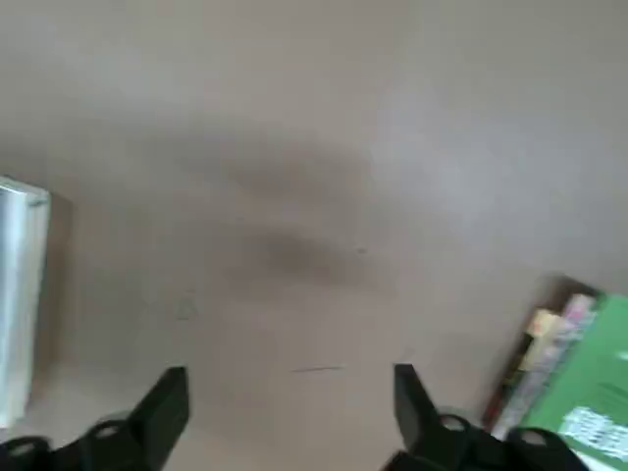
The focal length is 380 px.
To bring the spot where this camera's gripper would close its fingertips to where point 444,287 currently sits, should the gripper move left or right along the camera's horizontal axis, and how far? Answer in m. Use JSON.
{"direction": "right", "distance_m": 0.112}

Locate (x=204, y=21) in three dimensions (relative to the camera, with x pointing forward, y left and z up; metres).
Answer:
(0.295, 0.087, 0.169)

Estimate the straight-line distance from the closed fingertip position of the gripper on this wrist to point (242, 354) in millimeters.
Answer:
199

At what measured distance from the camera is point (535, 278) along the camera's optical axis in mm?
292

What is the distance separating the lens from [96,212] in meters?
0.34

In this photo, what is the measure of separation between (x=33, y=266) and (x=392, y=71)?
36.1 centimetres

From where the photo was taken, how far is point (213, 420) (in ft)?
1.17

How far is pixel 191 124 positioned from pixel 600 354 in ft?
1.14

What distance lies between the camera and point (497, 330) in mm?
303

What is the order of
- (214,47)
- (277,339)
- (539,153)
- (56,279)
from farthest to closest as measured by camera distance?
(56,279)
(277,339)
(214,47)
(539,153)

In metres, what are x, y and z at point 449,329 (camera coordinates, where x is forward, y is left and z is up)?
(0.309, -0.110, -0.075)

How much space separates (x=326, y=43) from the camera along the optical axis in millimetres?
286

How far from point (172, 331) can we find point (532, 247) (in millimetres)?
312

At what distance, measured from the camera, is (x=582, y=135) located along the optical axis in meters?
0.27

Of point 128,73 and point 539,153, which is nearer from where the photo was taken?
point 539,153

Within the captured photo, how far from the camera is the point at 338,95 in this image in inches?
11.44

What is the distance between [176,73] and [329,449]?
35.1 cm

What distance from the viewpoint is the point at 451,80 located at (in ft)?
0.91

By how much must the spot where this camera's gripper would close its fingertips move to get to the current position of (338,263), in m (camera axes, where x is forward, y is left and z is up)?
(0.157, -0.027, 0.033)

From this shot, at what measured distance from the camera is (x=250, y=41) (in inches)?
11.53

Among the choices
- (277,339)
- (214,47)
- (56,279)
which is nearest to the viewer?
(214,47)

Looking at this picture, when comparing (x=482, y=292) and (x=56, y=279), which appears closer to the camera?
(x=482, y=292)

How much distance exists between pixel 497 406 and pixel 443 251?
132mm

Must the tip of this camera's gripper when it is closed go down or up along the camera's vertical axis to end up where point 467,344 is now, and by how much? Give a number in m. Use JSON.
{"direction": "down", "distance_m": 0.033}

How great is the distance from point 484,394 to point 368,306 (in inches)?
4.77

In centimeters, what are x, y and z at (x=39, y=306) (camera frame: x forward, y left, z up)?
(36.1, 26.4, -6.7)

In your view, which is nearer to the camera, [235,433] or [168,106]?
[168,106]
